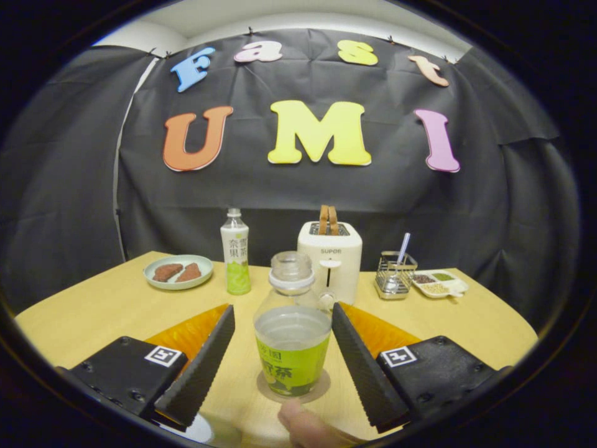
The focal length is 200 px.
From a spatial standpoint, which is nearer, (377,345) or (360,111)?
(377,345)

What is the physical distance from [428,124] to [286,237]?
2.412 ft

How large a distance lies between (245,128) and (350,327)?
2.378 feet

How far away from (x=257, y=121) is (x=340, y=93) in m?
0.341

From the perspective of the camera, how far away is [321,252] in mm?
381

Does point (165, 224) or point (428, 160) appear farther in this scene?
point (165, 224)

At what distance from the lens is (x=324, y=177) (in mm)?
623

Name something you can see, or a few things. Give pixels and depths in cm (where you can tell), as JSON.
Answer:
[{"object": "toaster", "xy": [330, 251], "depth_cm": 38.0}, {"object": "wire holder", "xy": [395, 274]}, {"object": "plate", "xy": [178, 272], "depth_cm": 50.5}, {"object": "table", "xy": [100, 311]}, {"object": "bottle", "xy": [292, 330]}, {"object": "small divided dish", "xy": [441, 284], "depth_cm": 42.1}]

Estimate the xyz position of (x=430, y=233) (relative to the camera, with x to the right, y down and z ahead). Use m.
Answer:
(0.473, 0.036, 0.604)

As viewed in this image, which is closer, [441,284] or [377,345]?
[377,345]

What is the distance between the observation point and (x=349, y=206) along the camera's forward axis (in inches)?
24.45

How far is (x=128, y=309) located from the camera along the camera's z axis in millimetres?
275

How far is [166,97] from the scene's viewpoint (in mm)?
603

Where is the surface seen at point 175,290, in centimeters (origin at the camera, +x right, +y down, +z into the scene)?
(-31.4, 19.5, 41.6)

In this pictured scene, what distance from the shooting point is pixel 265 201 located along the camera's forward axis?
2.098ft

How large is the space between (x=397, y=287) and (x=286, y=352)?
39.8 centimetres

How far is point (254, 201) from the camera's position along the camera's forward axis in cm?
64.2

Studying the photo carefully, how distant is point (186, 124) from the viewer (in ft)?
2.051
